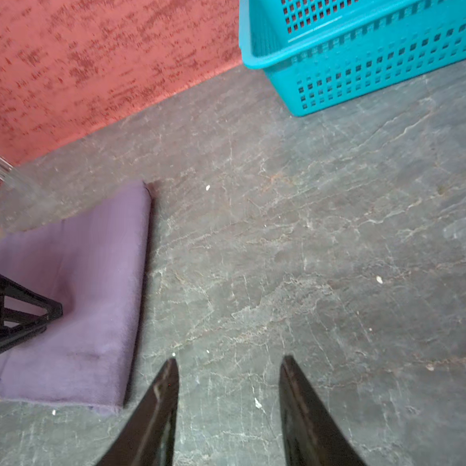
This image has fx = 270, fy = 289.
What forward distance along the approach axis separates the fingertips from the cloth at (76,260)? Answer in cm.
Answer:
26 centimeters forward.
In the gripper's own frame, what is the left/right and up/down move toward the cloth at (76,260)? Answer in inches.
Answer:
Move 9 inches left and 5 inches down.
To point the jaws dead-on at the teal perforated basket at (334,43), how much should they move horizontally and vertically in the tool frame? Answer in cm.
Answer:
Go 11 centimeters right and 12 centimeters up.
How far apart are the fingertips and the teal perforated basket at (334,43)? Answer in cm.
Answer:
That's about 31 centimeters.
